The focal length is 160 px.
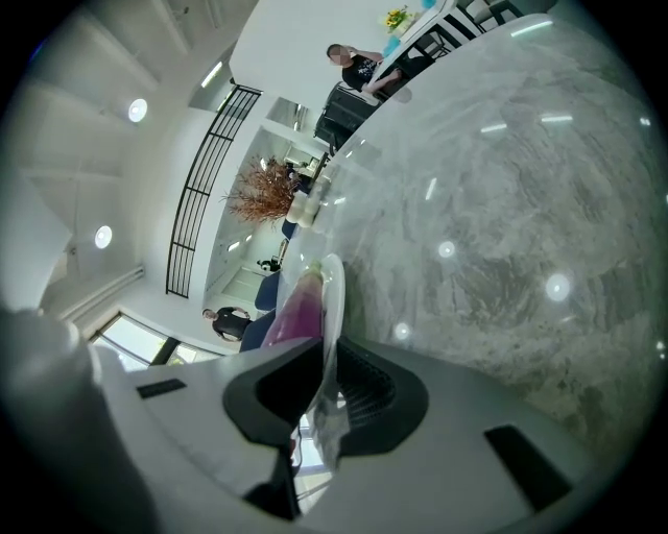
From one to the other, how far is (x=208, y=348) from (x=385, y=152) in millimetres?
4910

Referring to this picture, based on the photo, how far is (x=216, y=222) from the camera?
3463 millimetres

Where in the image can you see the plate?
(332, 298)

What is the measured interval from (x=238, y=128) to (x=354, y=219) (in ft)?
16.431

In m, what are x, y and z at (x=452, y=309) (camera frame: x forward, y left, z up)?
(0.065, -0.059, -0.023)

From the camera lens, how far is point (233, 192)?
11.652 ft

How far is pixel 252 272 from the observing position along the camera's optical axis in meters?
6.935

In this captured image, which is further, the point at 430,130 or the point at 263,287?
the point at 263,287

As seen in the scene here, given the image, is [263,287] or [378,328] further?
[263,287]

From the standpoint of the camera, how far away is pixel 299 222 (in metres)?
0.476

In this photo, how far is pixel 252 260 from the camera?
6.808 metres

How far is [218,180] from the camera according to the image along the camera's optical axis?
3175mm

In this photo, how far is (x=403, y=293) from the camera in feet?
0.319

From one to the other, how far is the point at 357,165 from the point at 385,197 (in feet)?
0.583

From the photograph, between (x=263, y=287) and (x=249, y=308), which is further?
(x=249, y=308)

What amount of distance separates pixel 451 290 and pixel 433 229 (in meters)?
0.042

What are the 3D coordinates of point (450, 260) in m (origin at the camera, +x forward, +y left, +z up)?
(0.074, -0.064, 0.002)

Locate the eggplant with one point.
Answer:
[296,309]

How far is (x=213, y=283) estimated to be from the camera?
4.373m
